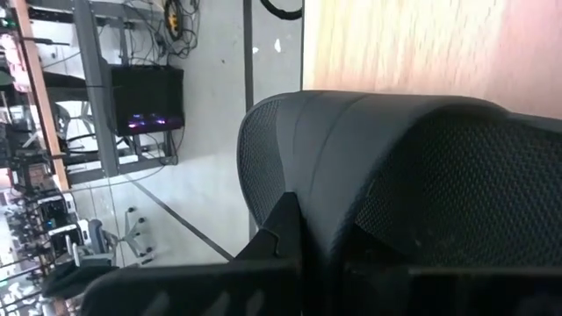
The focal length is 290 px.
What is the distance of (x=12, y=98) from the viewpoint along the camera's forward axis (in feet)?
6.143

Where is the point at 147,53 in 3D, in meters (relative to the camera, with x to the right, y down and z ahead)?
(-1.023, -0.814, 2.135)

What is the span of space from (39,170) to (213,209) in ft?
4.352

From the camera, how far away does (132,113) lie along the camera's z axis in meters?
1.943

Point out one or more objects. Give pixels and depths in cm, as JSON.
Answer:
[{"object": "black slide", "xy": [413, 202], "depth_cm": 13.1}]

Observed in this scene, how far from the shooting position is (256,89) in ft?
5.031

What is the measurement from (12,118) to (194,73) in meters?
1.272

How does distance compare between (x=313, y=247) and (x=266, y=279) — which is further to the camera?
(x=313, y=247)

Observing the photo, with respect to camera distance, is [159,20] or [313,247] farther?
[159,20]

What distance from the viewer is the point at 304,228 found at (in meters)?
0.082

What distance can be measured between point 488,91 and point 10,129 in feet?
8.960

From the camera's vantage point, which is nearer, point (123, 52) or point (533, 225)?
point (533, 225)

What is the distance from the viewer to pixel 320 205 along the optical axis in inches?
3.21

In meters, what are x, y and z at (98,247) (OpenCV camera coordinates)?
(-2.168, 1.028, 3.308)

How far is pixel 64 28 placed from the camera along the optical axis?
1.956 meters

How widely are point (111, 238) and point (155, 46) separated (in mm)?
2478

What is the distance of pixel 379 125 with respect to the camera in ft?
0.248

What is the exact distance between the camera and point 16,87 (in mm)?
1815
